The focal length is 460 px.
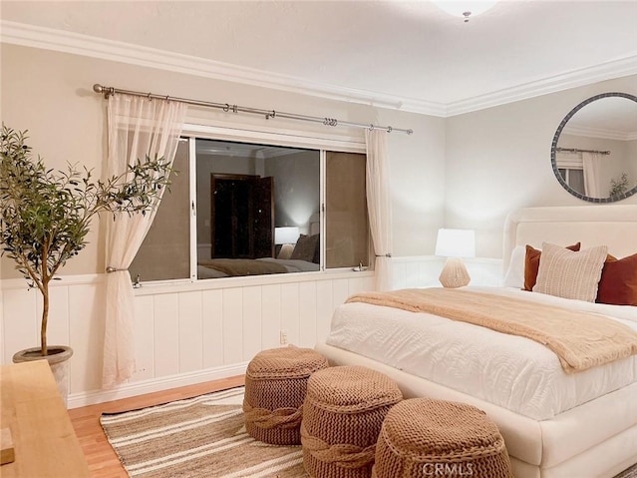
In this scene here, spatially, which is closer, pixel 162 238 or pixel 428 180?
pixel 162 238

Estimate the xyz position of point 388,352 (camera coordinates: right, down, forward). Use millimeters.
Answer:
(411, 669, 2720)

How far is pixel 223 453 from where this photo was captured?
2594 millimetres

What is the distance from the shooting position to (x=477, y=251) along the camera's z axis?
4908mm

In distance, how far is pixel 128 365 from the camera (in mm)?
3347

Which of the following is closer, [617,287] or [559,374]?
[559,374]

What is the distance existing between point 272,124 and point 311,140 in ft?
1.38

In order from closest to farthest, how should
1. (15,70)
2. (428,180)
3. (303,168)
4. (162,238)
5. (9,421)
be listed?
(9,421) → (15,70) → (162,238) → (303,168) → (428,180)

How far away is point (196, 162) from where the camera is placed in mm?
3819

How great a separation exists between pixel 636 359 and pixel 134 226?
3.25 meters

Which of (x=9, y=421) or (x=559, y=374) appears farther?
(x=559, y=374)

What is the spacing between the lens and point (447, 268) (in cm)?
432

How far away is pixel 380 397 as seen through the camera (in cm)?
227

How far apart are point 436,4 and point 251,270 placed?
2.58m

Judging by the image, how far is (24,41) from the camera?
3.08m

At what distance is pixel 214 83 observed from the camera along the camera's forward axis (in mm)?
3821

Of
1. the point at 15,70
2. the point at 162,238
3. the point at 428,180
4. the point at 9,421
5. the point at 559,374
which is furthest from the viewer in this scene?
the point at 428,180

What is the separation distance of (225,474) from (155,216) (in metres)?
2.00

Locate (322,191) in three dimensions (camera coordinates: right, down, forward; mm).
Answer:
(39, -470, 4535)

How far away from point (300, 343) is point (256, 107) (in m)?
2.19

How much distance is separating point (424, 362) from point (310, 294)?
203 cm

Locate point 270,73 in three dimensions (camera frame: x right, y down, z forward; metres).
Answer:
(-0.41, -1.43, 3.99)

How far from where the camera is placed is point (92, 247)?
11.0ft
